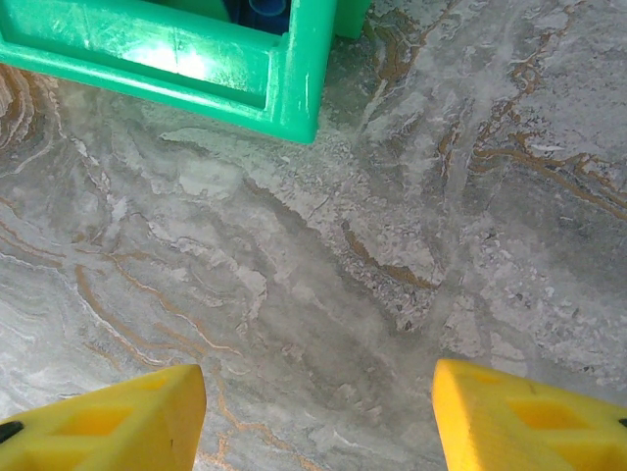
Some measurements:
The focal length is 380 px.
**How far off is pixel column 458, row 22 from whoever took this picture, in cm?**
approximately 14.6 cm

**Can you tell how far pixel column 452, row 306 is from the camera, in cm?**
approximately 13.2 cm

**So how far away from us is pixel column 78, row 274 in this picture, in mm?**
approximately 147 mm

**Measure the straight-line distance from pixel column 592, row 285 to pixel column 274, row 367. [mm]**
approximately 112 mm

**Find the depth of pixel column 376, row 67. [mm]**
approximately 147 mm

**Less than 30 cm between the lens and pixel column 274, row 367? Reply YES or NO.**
YES

